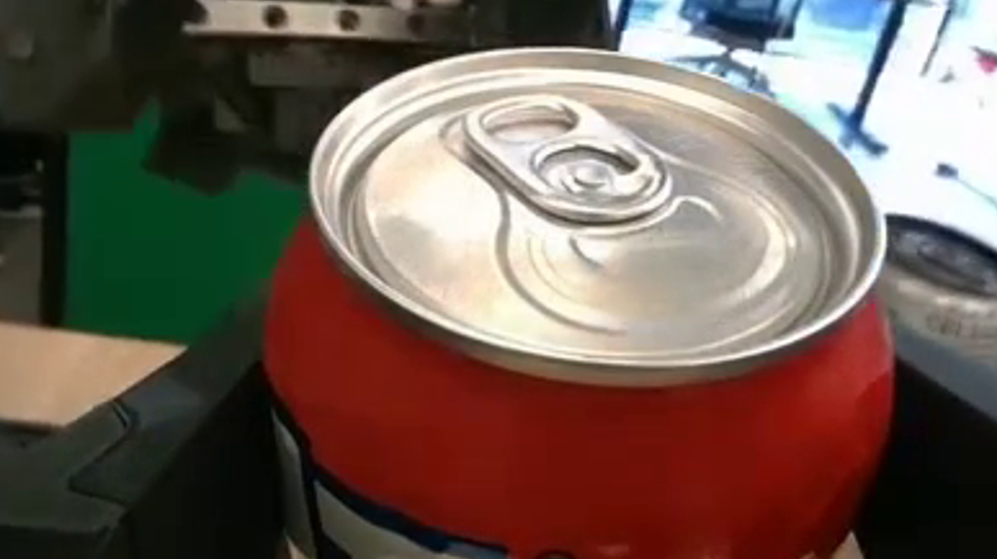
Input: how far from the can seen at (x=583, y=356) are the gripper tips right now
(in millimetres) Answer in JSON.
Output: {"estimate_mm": 46}
